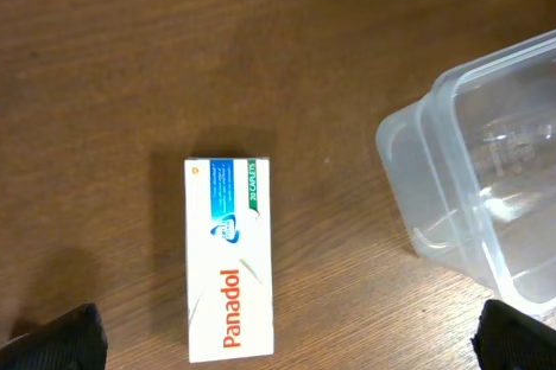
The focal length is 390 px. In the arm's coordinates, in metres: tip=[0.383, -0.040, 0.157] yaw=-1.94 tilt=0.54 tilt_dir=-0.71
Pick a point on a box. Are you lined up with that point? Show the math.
Box: at (228, 256)
Spot straight below the gripper: (245, 253)
Error right in the image ≈ -0.010 m
Error up in the image ≈ -0.002 m
Image right, in the arm's axes = (cos(yaw), sin(yaw)) = (cos(-1.94), sin(-1.94)) = (-0.361, -0.933)
Image up, in the arm's axes = (-sin(yaw), cos(yaw)) = (0.933, -0.361)
Move = error right · image right + error up · image up = -0.010 · (-0.361, -0.933) + (-0.002) · (0.933, -0.361) = (0.002, 0.010) m
New position = tip + move = (0.383, -0.040) + (0.002, 0.010) = (0.385, -0.030) m
Distance to move = √(0.002² + 0.010²) = 0.010 m
Lined up (within 0.02 m)? 0.010 < 0.02, so yes
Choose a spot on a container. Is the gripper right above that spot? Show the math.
Container: at (532, 186)
Spot straight below the gripper: (245, 253)
Error right in the image ≈ 0.234 m
Error up in the image ≈ 0.047 m
Image right, in the arm's axes = (cos(yaw), sin(yaw)) = (cos(-1.94), sin(-1.94)) = (-0.361, -0.933)
Image up, in the arm's axes = (-sin(yaw), cos(yaw)) = (0.933, -0.361)
Move = error right · image right + error up · image up = 0.234 · (-0.361, -0.933) + 0.047 · (0.933, -0.361) = (-0.041, -0.235) m
New position = tip + move = (0.383, -0.040) + (-0.041, -0.235) = (0.342, -0.275) m
Distance to move = √((-0.041)² + (-0.235)²) = 0.239 m
Lined up (within 0.02 m)? 0.239 ≥ 0.02, so no
